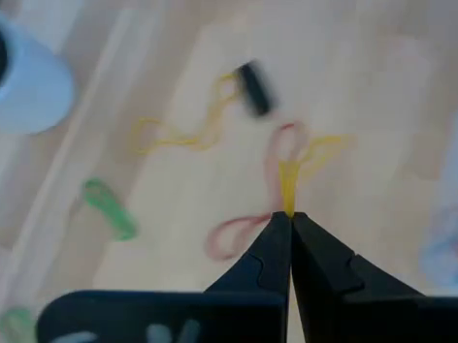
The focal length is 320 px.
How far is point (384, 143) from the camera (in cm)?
29.8
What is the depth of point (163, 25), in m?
0.333
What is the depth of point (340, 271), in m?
0.065
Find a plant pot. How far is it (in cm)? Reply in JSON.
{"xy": [19, 96], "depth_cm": 27.2}
